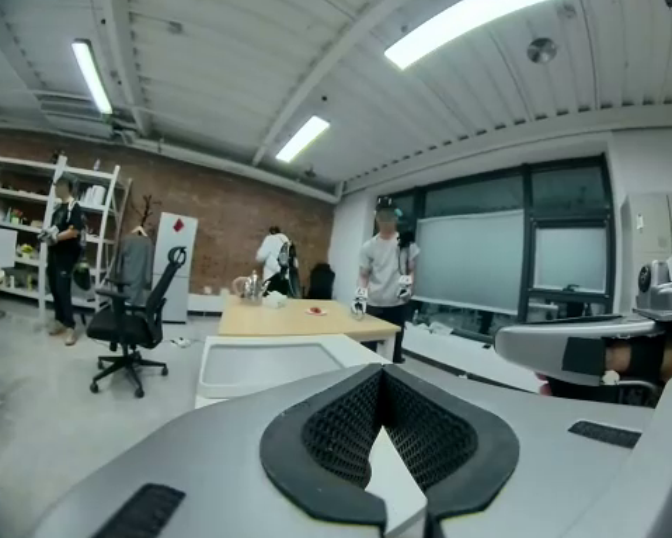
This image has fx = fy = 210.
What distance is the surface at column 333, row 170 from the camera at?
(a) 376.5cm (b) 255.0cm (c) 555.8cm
a
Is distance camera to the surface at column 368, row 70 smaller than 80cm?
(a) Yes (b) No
b
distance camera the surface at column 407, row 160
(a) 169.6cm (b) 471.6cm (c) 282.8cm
c
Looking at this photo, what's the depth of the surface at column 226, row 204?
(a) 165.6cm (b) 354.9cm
b
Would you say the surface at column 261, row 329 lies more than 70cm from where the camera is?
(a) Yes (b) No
a
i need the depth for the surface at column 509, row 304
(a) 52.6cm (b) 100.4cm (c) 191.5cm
c
